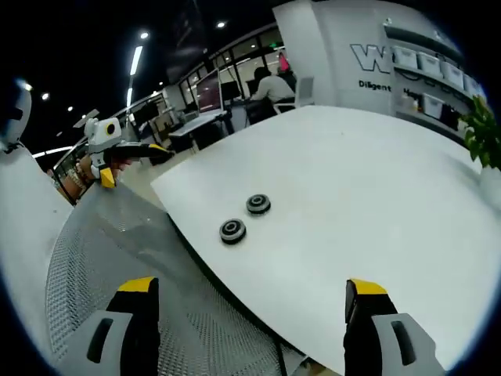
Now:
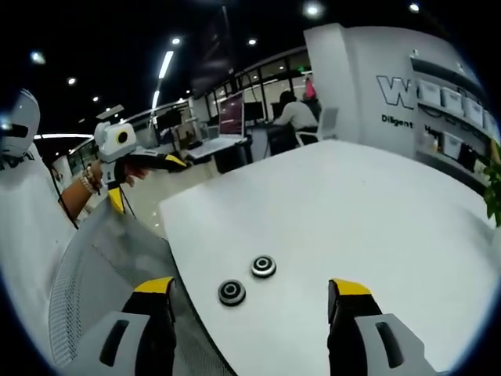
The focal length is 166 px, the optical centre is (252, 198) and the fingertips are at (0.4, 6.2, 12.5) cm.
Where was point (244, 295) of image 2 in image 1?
[244, 231]
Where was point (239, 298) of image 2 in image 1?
[239, 233]
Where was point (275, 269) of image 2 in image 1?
[270, 205]
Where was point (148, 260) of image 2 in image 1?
[146, 230]
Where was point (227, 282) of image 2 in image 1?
[227, 221]
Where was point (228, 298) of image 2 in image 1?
[229, 234]
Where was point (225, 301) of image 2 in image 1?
[226, 238]
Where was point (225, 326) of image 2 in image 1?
[231, 264]
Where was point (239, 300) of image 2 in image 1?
[240, 236]
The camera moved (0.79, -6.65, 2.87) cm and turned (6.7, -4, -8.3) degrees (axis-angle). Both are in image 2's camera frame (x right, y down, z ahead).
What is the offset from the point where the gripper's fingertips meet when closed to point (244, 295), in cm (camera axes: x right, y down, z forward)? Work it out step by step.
In image 1: (244, 231)
Lens distortion: too large to triangulate
Depth ≈ 22.2 cm
Right of the camera ≈ -1.2 cm
Down from the camera ≈ 14.7 cm
From the fingertips = (right, down, depth) − fingertips = (-1.2, 14.7, 22.2) − (0.4, 6.2, 12.5) = (-1.6, 8.5, 9.7) cm
Between the fingers? no
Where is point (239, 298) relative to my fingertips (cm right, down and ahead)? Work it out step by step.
In image 1: (239, 233)
Lens distortion: too large to triangulate
Depth ≈ 21.1 cm
Right of the camera ≈ -2.0 cm
Down from the camera ≈ 14.5 cm
From the fingertips = (right, down, depth) − fingertips = (-2.0, 14.5, 21.1) − (0.4, 6.2, 12.5) = (-2.4, 8.3, 8.6) cm
Between the fingers? no
